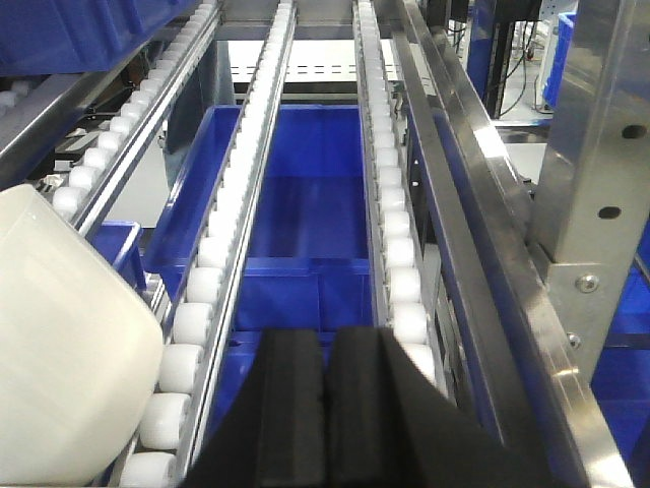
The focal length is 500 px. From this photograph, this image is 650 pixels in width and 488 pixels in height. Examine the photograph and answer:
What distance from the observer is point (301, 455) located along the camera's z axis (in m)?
0.075

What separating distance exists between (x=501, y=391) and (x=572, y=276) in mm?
88

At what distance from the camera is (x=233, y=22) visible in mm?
1020

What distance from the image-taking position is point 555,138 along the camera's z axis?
1.046ft

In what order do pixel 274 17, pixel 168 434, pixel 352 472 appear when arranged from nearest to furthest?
pixel 352 472
pixel 168 434
pixel 274 17

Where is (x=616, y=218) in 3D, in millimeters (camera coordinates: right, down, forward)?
(174, -6, 303)

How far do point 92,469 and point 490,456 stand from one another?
0.778 ft

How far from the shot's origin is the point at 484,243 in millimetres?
380

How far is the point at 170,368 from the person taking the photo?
0.316 meters

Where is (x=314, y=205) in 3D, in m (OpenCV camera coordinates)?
(-0.023, -0.047, 1.100)

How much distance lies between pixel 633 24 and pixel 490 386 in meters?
0.209

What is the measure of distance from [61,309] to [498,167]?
0.360 metres

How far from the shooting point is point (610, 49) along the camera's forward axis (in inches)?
10.02

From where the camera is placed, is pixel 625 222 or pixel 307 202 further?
pixel 307 202

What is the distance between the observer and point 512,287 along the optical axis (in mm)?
330

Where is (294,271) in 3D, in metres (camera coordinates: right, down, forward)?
(-0.044, 0.064, 0.720)

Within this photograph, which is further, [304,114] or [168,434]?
[304,114]

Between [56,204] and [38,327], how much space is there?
0.267m

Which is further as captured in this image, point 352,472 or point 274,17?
point 274,17

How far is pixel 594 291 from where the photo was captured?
0.332 meters

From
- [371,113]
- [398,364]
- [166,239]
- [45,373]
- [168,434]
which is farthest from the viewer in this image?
[166,239]

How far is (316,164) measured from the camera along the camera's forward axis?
119.6 cm

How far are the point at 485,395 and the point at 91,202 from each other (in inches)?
14.82
